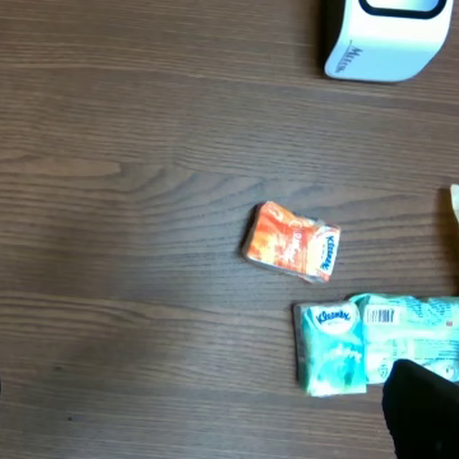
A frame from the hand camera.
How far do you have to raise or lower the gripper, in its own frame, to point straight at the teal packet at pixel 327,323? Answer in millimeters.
The TCP, moving up or down in the gripper's own frame to center on the teal packet at pixel 327,323, needs to go 149 mm down.
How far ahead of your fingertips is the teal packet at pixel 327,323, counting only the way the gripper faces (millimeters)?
Approx. 206 mm.
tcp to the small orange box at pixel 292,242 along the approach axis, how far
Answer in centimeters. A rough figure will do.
About 24 cm, forward only.
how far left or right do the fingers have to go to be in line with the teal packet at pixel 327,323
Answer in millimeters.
Something like 116 mm right.
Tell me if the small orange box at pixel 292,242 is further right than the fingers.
yes
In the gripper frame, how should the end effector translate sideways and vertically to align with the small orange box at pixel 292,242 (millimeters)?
Move the gripper 87 mm right and 90 mm down.
